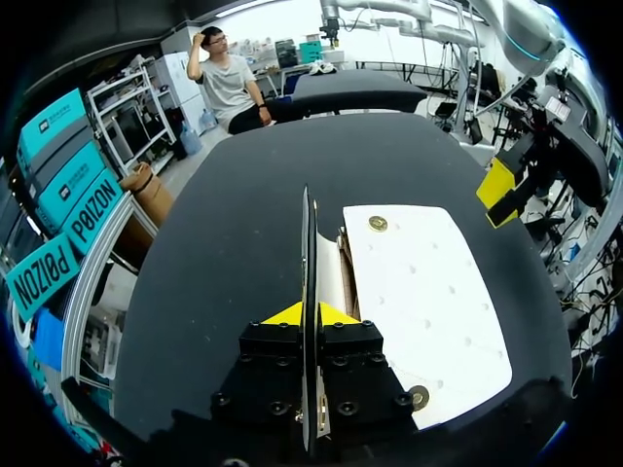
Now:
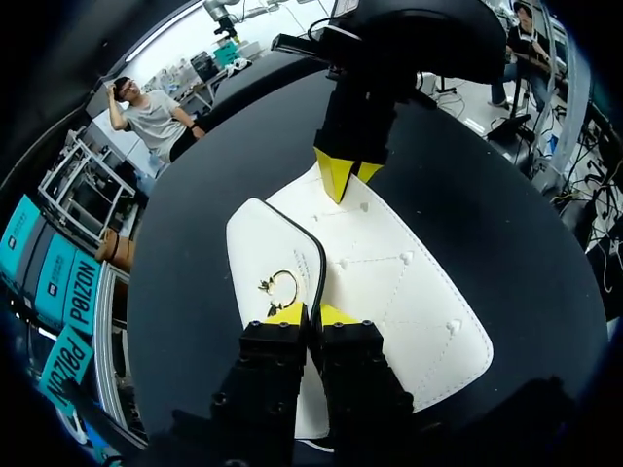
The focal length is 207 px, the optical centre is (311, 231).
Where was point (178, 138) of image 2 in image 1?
[243, 110]
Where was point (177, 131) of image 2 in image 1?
[244, 104]
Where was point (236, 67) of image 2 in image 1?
[320, 68]
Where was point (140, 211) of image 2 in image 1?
[173, 160]
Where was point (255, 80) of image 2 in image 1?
[345, 91]
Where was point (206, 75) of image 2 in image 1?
[284, 62]
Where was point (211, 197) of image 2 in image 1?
[295, 188]
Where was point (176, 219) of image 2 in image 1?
[245, 190]
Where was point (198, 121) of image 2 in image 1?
[268, 103]
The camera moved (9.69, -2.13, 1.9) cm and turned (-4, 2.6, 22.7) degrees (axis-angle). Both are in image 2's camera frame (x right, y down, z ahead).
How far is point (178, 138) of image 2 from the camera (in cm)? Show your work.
Same point in image 1: (243, 110)
Lens distortion: too large to triangulate
Depth ≈ 111.1 cm
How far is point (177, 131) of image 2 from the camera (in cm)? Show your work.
Same point in image 1: (244, 104)
Lens distortion: too large to triangulate
Depth ≈ 112.5 cm
